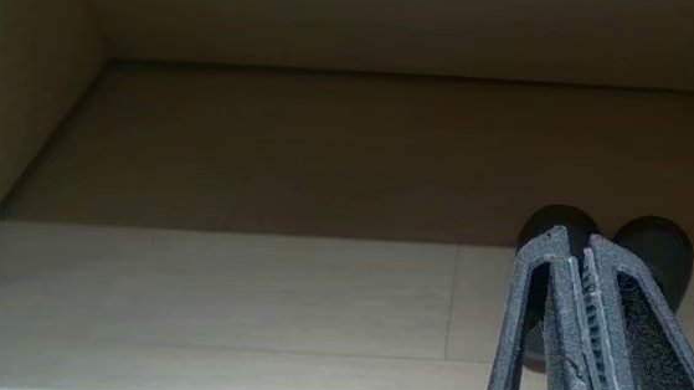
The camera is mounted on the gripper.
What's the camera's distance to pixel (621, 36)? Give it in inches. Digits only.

47.4

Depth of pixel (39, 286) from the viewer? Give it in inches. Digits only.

41.7

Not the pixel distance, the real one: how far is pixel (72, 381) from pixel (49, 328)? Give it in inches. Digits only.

3.7

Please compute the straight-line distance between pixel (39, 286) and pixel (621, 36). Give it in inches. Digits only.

34.3

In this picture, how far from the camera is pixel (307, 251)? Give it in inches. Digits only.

41.4

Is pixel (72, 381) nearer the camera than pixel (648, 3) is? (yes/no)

Yes

